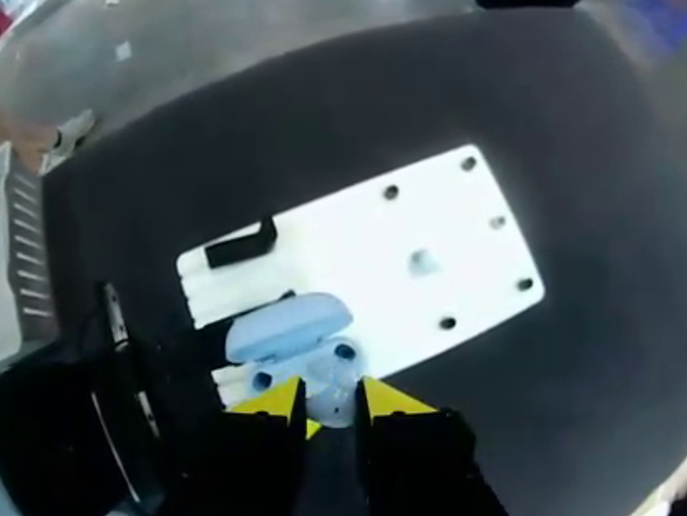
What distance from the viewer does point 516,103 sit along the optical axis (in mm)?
320

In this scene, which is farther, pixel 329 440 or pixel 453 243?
pixel 453 243

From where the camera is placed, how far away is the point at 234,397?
10.50 inches

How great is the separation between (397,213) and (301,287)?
4.01 inches

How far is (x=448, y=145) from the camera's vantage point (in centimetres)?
31.1

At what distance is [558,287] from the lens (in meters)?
0.283

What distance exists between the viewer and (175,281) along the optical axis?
290 millimetres

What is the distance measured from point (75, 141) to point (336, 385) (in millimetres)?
1635

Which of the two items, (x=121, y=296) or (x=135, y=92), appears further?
(x=135, y=92)

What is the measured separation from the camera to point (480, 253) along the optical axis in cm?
28.7

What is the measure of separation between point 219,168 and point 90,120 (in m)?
1.396

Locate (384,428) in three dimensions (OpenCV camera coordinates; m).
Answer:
(0.011, 0.046, 0.085)

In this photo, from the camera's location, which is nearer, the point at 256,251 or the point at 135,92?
the point at 256,251

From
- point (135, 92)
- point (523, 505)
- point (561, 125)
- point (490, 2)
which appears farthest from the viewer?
point (135, 92)

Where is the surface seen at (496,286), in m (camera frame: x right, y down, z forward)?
(0.131, 0.024, 0.281)

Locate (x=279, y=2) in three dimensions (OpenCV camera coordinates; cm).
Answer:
(-29.2, -115.7, 126.7)

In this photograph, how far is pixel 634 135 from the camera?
30.9 centimetres

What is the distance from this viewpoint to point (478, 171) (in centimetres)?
30.2

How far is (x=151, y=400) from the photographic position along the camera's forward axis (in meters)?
0.140

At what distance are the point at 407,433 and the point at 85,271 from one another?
0.353 m

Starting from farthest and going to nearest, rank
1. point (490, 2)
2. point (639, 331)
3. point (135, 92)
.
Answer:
1. point (135, 92)
2. point (490, 2)
3. point (639, 331)

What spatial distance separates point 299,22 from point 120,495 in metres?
1.577

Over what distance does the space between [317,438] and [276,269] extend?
0.479 ft
